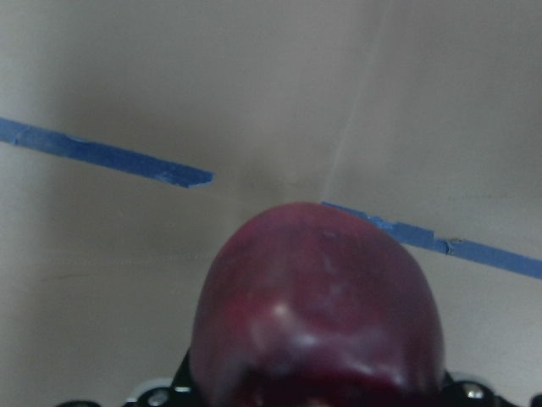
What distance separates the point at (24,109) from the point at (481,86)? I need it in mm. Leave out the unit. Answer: 197
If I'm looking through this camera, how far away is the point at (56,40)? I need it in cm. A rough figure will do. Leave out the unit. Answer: 16
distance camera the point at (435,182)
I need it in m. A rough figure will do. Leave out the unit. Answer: 0.19
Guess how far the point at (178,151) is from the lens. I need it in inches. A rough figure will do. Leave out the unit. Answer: 7
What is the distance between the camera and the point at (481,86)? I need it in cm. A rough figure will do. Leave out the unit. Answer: 17
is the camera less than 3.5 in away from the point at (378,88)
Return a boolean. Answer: False
